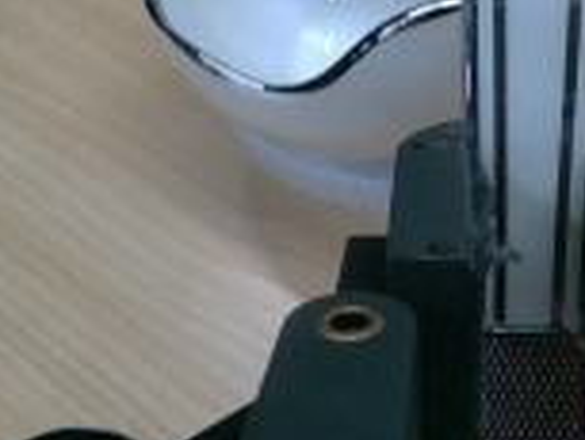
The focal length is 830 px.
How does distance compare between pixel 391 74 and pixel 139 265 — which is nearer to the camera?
pixel 391 74

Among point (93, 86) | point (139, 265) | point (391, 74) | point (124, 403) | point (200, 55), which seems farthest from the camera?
point (93, 86)

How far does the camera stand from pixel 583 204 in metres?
0.09

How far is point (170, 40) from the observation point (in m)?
0.23

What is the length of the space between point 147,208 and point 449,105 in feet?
0.40

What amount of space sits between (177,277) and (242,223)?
0.03 m

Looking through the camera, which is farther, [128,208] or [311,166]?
[128,208]

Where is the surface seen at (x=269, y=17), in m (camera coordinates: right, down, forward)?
(-0.007, -0.069, 0.284)

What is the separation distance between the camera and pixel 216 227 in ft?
0.91

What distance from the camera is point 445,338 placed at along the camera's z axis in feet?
0.25

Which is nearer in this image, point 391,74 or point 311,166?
point 391,74

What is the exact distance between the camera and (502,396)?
0.318ft

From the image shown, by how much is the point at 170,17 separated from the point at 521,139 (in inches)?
6.68

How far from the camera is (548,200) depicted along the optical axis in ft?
0.30

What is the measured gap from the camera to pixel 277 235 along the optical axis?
0.884 ft

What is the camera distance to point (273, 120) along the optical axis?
21.6 cm

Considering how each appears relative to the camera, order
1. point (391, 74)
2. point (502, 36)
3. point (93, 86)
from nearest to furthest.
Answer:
point (502, 36) < point (391, 74) < point (93, 86)

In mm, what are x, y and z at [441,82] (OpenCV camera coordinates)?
(36, -33, 197)

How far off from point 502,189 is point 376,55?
10.5 cm

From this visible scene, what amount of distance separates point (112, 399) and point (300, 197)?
8.1 cm

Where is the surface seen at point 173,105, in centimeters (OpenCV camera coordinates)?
(-4.1, -4.2, 31.2)

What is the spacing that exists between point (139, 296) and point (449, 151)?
7.42 inches

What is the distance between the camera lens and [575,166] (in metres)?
0.09
